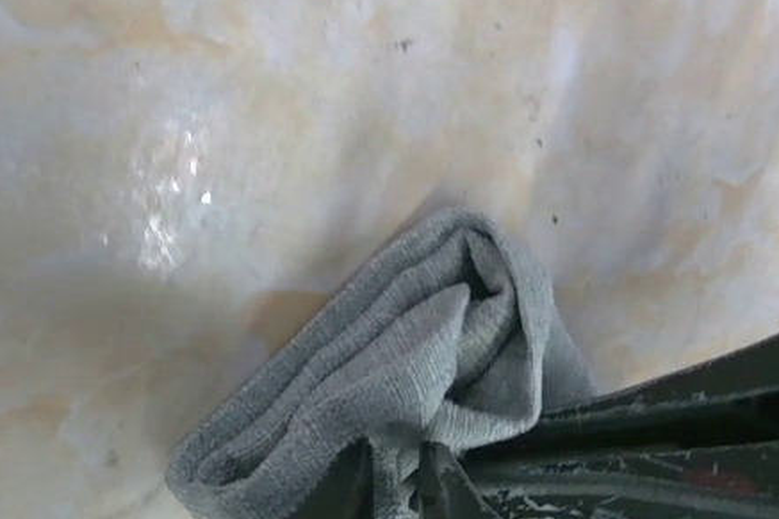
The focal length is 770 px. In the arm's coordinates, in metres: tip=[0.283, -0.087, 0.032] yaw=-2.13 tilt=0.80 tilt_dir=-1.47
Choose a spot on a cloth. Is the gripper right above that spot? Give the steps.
Cloth: at (432, 357)
Spot straight below the gripper: (396, 462)
Error right in the image ≈ 0.003 m
Error up in the image ≈ 0.023 m
Image right, in the arm's axes = (cos(yaw), sin(yaw)) = (cos(-2.13), sin(-2.13)) = (-0.531, -0.848)
Image up, in the arm's axes = (-sin(yaw), cos(yaw)) = (0.848, -0.531)
Move = error right * image right + error up * image up = 0.003 * (-0.531, -0.848) + 0.023 * (0.848, -0.531) = (0.018, -0.015) m
New position = tip + move = (0.283, -0.087) + (0.018, -0.015) = (0.301, -0.102) m
Distance to move = sqrt(0.018^2 + (-0.015)^2) = 0.023 m
Lined up (within 0.02 m)? 0.023 >= 0.02, so no
